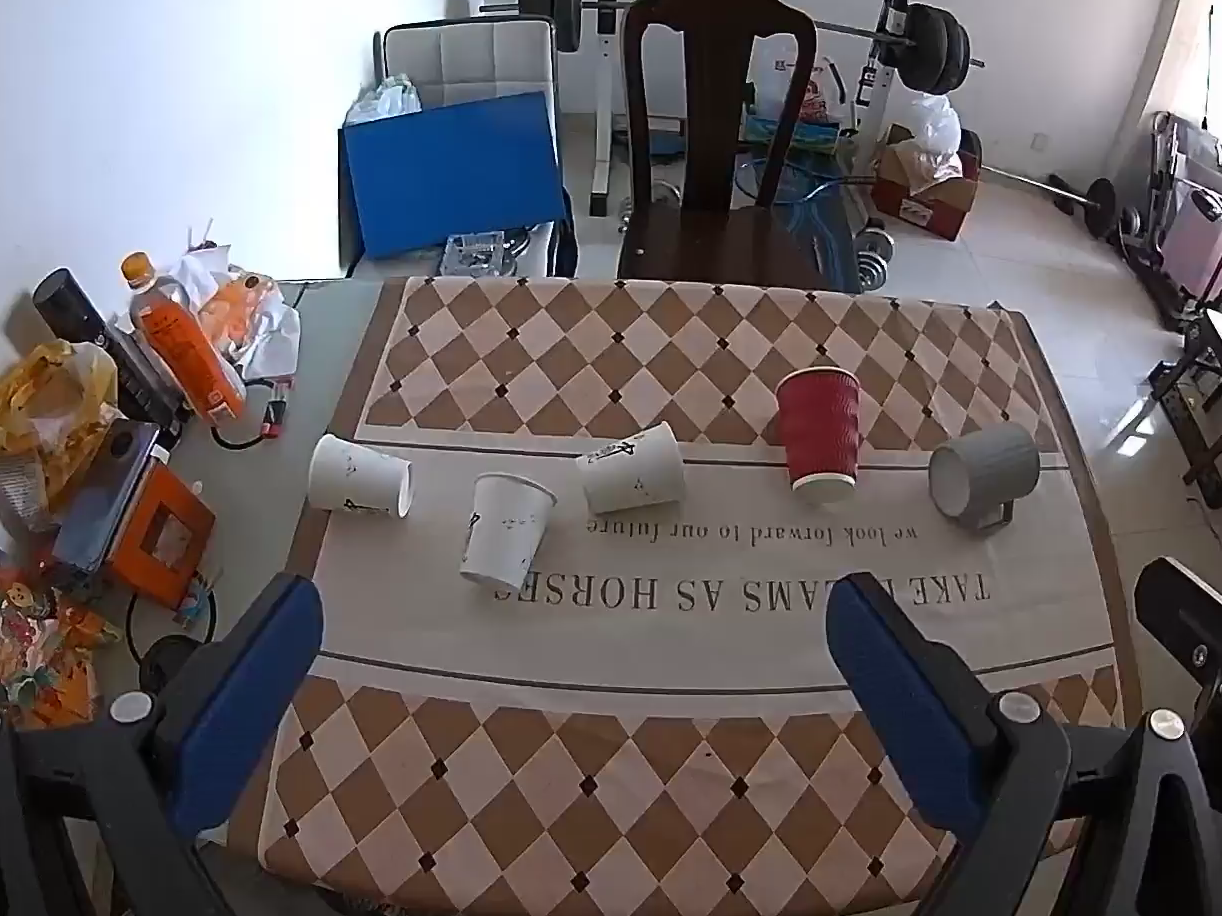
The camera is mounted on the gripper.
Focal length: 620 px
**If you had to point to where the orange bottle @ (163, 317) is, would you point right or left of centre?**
left

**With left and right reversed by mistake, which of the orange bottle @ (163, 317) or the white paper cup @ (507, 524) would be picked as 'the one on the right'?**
the orange bottle

